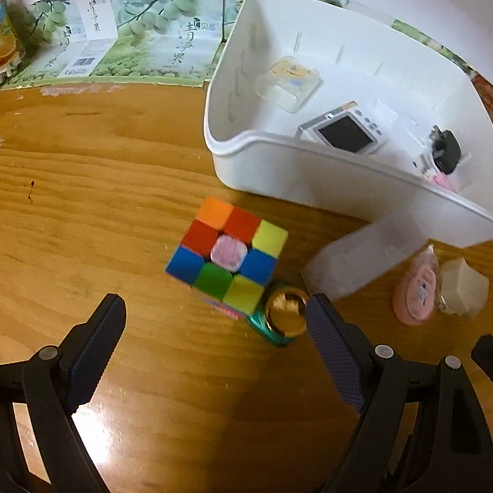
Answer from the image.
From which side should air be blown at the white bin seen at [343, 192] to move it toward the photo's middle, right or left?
Right.
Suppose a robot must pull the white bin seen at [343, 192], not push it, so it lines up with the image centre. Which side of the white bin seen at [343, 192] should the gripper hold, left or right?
Left.
